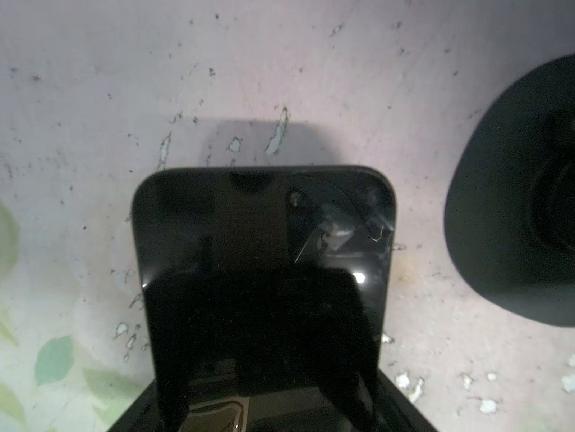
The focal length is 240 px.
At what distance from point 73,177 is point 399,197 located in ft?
0.409

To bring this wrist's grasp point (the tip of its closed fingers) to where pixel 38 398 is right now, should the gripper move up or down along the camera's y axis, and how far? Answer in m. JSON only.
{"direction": "down", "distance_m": 0.019}

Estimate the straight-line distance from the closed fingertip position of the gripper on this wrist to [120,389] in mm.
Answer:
66

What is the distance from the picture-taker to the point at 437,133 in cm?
9.1

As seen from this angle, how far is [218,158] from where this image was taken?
3.55 inches

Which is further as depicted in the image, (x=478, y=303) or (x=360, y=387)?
(x=478, y=303)

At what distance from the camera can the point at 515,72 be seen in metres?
0.090

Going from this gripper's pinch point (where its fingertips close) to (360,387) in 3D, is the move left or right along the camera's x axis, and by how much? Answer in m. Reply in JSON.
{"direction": "right", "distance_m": 0.031}

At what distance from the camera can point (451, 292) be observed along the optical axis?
0.308 ft

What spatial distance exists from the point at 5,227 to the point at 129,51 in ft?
0.275

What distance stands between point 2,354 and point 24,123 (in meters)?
0.095

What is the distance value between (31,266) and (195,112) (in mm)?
91

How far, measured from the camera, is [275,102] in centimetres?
8.9

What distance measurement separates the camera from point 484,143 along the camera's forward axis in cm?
9.0

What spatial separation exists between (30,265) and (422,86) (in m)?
0.164

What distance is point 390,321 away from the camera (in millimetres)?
94

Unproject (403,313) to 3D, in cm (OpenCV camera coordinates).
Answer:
(4.4, 3.5, 9.4)

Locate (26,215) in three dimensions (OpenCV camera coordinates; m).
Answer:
(-0.107, -0.001, 0.090)

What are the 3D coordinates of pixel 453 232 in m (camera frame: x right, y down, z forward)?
(0.059, 0.006, 0.092)

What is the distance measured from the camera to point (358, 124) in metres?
0.090

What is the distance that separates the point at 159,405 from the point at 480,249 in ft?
0.385

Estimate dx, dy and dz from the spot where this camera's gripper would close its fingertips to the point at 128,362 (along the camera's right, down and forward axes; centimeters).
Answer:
(-6.0, 0.0, 0.5)

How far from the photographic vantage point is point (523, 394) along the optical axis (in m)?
0.096
